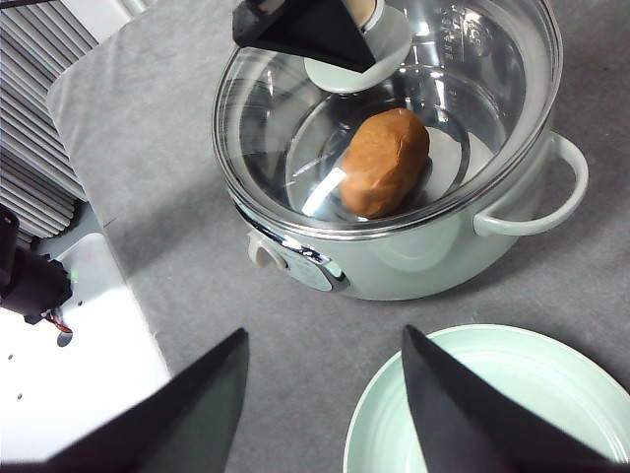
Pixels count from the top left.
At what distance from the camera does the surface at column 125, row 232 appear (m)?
0.509
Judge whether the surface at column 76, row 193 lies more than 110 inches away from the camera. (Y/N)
N
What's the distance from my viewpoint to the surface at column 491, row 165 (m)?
0.263
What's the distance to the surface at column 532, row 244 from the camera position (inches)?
14.4
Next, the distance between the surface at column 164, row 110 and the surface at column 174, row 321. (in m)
0.290
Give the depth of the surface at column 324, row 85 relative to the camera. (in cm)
28.3
